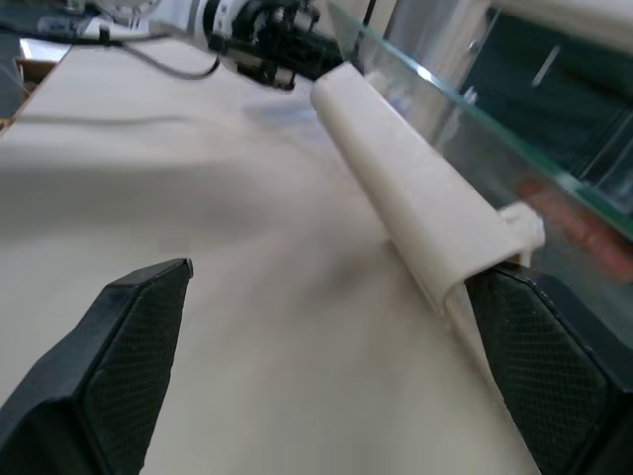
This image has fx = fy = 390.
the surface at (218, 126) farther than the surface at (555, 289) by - 32.3 cm.
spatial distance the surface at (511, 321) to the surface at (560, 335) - 1.3 cm.
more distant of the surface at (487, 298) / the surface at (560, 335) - The surface at (487, 298).
